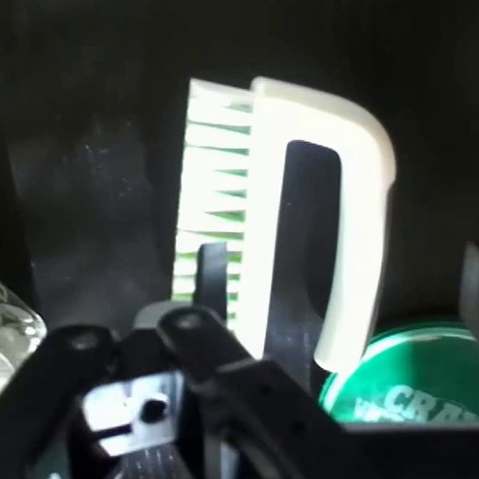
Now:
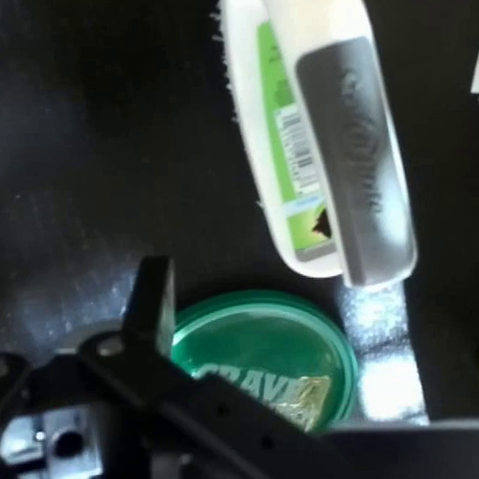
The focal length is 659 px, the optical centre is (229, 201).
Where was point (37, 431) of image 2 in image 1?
moved
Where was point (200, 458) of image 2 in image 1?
on the gripper
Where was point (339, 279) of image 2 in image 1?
out of view
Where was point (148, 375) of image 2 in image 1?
on the gripper
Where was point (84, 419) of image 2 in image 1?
on the gripper
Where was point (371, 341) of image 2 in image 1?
out of view
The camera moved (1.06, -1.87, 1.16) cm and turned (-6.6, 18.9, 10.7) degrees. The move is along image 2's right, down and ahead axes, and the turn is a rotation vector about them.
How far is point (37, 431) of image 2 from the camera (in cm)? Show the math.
In image 1: it moved, so can't triangulate
Estimated depth ≈ 11.0 cm
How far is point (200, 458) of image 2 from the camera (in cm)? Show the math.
In image 1: it moves with the camera, so can't triangulate
Estimated depth ≈ 8.7 cm
